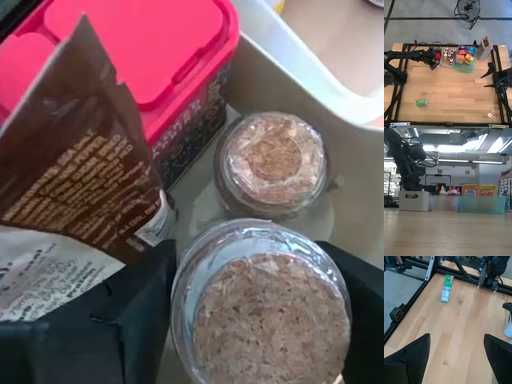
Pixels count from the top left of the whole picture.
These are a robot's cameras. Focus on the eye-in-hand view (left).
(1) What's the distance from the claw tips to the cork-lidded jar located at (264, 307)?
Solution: 4.6 cm
